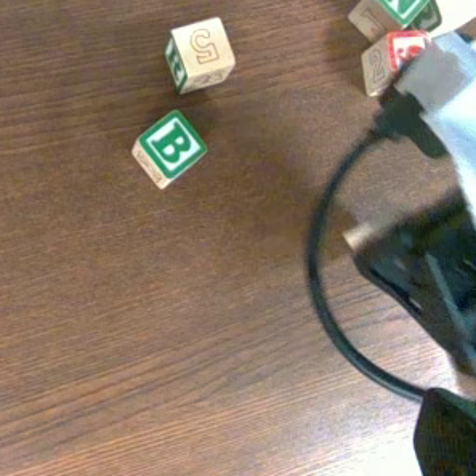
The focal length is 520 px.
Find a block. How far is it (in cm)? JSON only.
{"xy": [201, 56], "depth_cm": 29.8}
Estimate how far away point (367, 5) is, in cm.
32.9
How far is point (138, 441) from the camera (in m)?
0.305
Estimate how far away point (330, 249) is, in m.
0.333
